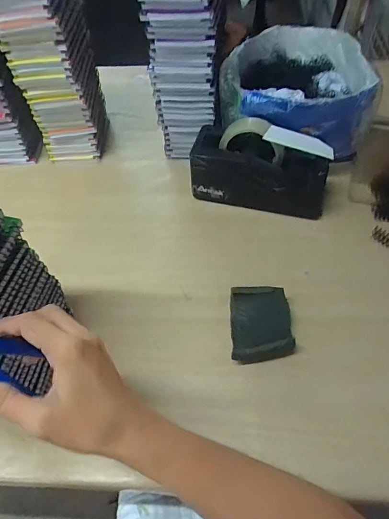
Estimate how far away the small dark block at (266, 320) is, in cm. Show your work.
Endpoints: (261, 286), (261, 362)
Actual size ~ 9.2 cm
Size in pixels = 362 - 286 = 76 px
Focal length ~ 370 px
Depth = focal length * actual size / size in pixels = 370 * 9.2 / 76 = 44.8 cm
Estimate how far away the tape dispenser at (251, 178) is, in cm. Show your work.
Endpoints: (189, 158), (326, 183)
Actual size ~ 20.3 cm
Size in pixels = sqrt((326 - 189)**2 + (183 - 158)**2) = 139 px
Depth = focal length * actual size / size in pixels = 370 * 20.3 / 139 = 54.0 cm
